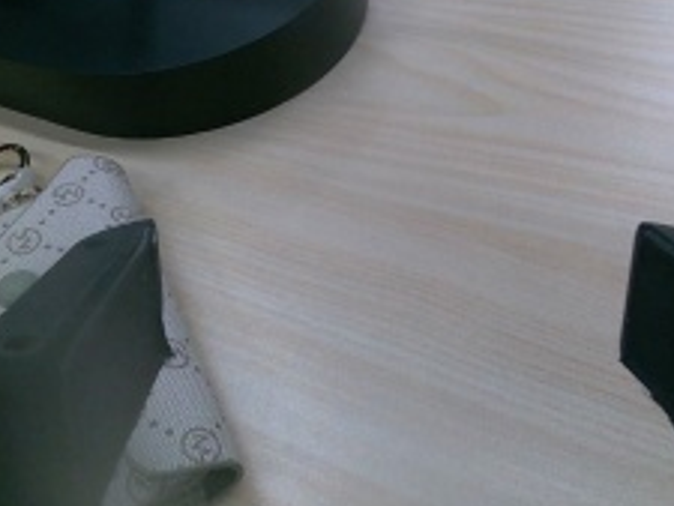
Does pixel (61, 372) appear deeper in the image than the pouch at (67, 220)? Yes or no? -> no
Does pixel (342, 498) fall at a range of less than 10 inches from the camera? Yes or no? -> yes
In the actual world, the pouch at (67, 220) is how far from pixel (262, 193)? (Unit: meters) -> 0.06 meters
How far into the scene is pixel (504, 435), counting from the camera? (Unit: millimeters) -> 156 millimeters
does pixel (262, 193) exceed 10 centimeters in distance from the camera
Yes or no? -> yes
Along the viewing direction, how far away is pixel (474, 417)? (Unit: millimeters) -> 160 millimeters
